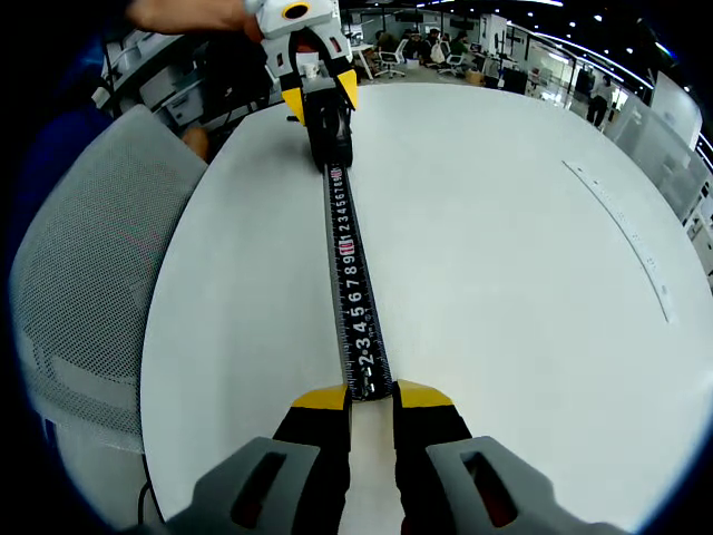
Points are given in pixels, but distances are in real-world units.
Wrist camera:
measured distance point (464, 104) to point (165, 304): 58.8 centimeters
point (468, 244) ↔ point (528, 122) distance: 42.9 centimeters
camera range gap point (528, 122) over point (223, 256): 14.3 centimeters
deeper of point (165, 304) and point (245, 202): Point (245, 202)
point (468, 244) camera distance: 17.5 centimeters
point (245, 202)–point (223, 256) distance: 7.6 centimeters
